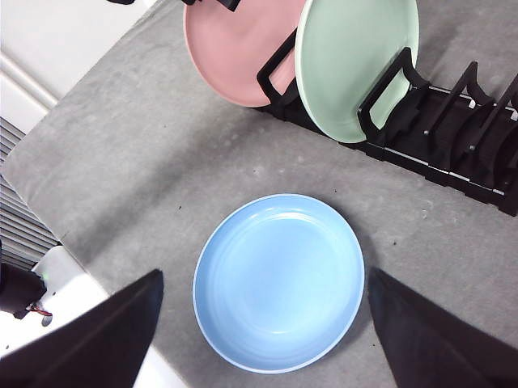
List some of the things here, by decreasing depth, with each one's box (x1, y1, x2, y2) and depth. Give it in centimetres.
pink plate: [184, 0, 305, 107], 51.8 cm
green plate: [295, 0, 419, 143], 41.2 cm
blue plate: [193, 194, 364, 373], 41.1 cm
black dish rack: [257, 30, 518, 217], 40.5 cm

